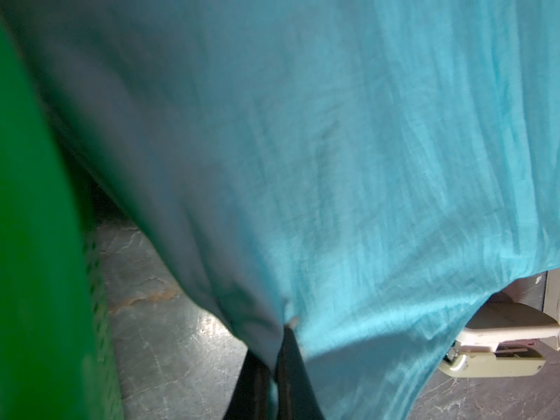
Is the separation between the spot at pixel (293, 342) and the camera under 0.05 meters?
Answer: no
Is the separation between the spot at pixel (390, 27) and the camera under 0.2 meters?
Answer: yes
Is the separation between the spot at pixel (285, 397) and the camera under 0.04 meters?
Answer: no
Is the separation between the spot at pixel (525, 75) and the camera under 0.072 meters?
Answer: no
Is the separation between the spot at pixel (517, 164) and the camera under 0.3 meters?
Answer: yes
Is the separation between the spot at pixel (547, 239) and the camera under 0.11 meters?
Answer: no
